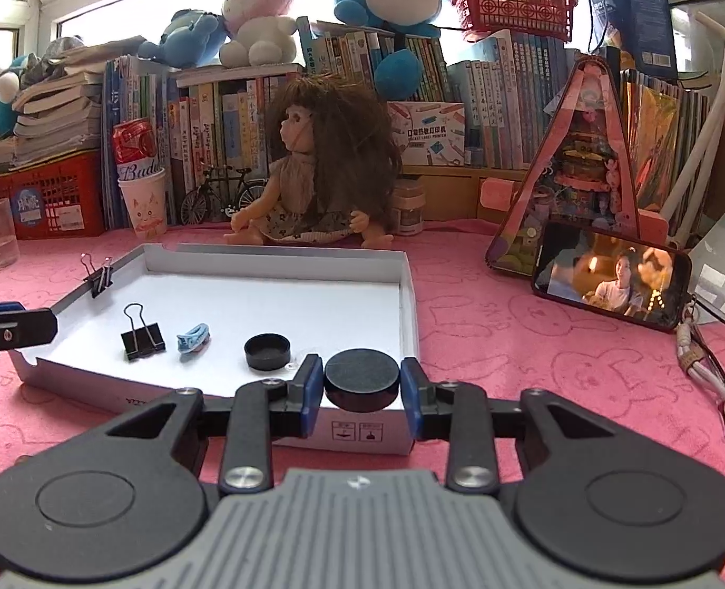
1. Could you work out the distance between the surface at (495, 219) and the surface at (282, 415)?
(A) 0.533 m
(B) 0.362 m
A
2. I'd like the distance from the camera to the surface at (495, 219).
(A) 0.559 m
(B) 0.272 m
A
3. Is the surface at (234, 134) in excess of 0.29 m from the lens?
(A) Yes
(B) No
A
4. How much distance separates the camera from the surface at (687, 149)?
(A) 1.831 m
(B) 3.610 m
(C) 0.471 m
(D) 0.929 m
C
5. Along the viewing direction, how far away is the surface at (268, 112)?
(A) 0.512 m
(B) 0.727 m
A
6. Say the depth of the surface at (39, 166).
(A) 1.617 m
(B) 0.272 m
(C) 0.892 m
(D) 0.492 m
D
